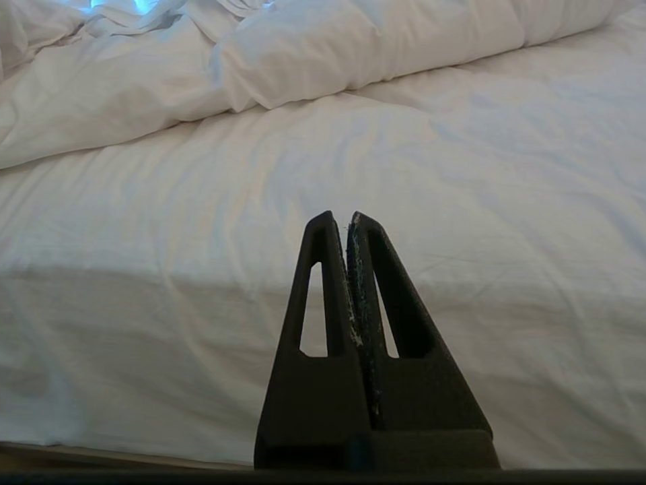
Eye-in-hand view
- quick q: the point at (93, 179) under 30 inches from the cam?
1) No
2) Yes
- 2
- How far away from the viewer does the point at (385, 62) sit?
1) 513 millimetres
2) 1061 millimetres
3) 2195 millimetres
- 1
